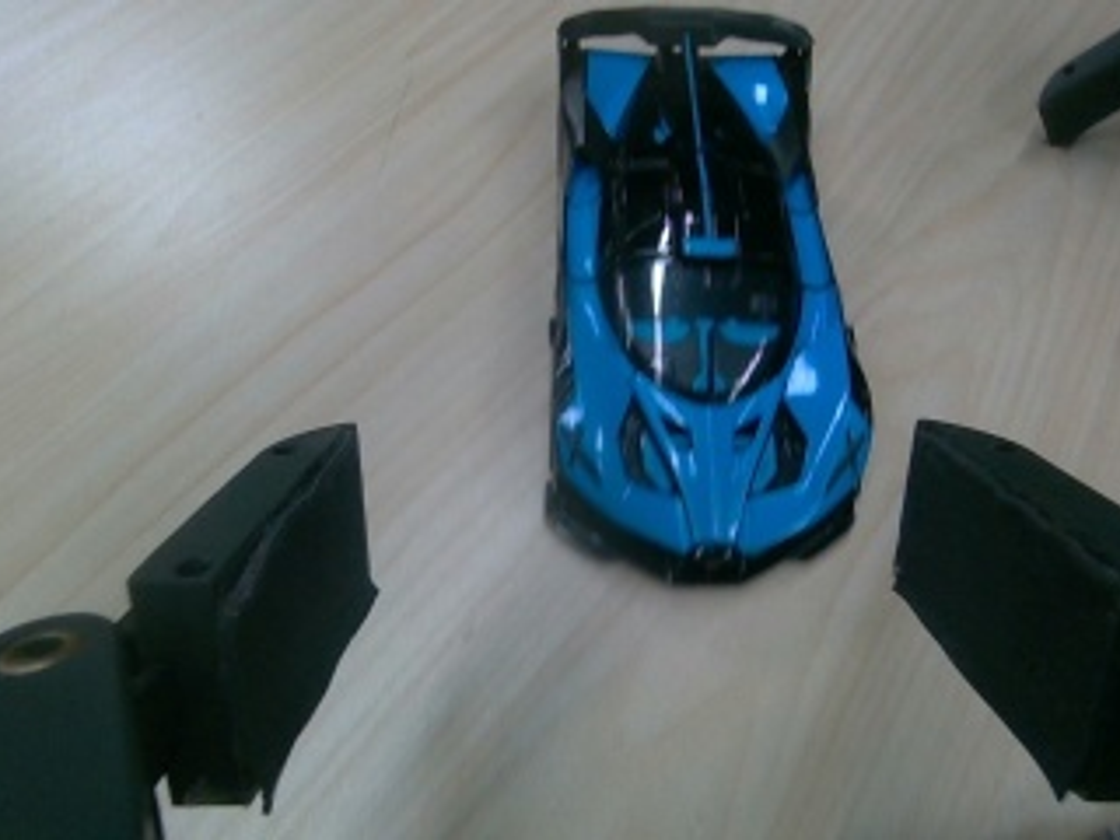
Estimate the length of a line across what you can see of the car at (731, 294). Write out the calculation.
True span ≈ 6.3 cm
Opposite edges: (558, 294), (838, 294)
Span in the image = 838 - 558 = 280 px
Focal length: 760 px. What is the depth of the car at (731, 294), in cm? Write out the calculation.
Distance = focal length · true span / span in the image = 760 · 6.3 / 280 = 17.1 cm
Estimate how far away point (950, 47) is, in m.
0.26
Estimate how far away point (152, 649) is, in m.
0.06
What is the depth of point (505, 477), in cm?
17.4
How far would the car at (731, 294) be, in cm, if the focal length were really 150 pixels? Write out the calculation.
Distance = focal length · true span / span in the image = 150 · 6.3 / 280 = 3.4 cm
